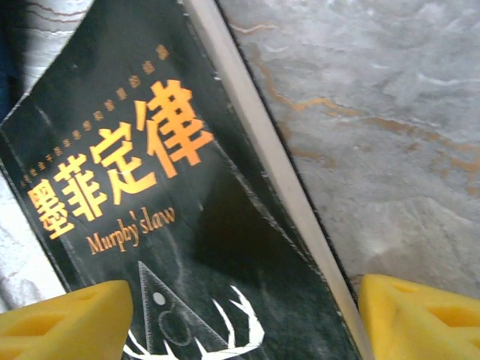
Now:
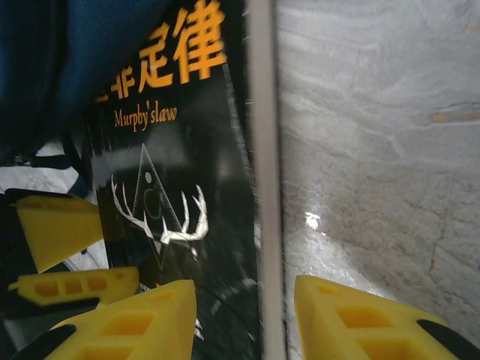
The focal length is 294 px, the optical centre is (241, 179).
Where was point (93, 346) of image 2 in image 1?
on the gripper
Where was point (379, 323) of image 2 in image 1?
on the gripper
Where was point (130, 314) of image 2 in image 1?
on the gripper
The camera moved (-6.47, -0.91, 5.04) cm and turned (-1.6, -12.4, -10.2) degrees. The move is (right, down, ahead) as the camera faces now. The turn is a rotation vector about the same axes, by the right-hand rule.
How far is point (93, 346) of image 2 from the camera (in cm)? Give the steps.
Same point in image 1: it moves with the camera, so can't triangulate
Estimated depth: about 5.8 cm
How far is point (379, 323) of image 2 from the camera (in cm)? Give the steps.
Same point in image 1: it moves with the camera, so can't triangulate
Estimated depth: about 6.8 cm
